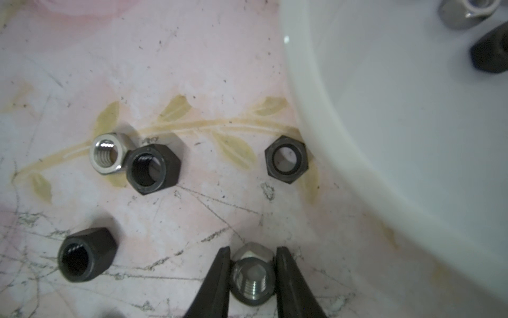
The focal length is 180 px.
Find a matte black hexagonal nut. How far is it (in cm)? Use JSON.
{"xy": [288, 175], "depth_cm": 8.8}
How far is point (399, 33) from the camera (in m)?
0.094
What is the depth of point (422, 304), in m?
0.091
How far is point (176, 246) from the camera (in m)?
0.104
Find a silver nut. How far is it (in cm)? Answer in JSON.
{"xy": [112, 146], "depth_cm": 10.3}
